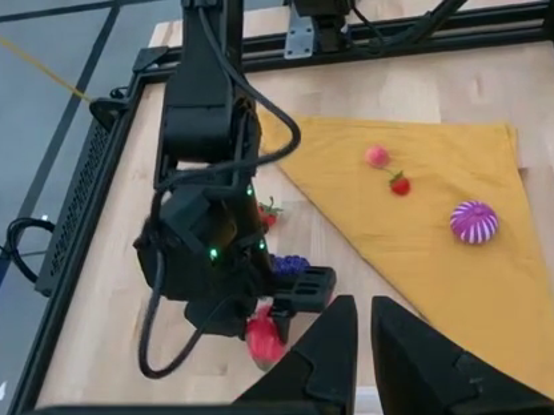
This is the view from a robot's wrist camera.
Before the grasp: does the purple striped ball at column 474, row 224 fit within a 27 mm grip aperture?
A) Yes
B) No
B
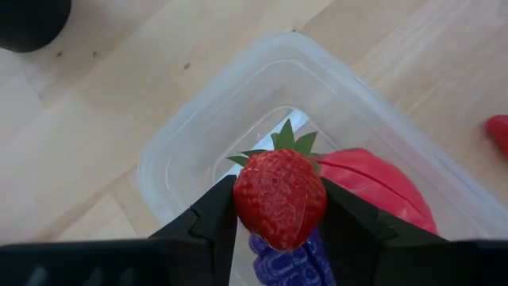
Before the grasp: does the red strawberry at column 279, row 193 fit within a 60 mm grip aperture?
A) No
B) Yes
B
